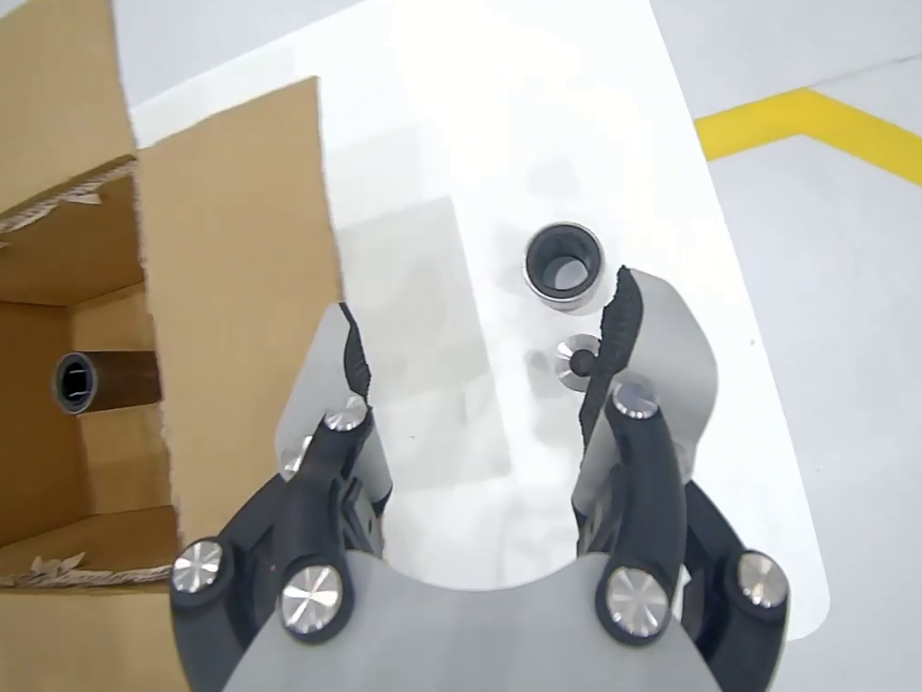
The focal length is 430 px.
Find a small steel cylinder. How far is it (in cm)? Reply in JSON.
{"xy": [93, 381], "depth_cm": 33.0}
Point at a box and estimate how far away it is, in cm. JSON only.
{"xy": [193, 249], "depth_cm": 21.7}
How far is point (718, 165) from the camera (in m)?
0.888
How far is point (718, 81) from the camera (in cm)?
90.5
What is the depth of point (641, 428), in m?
0.077
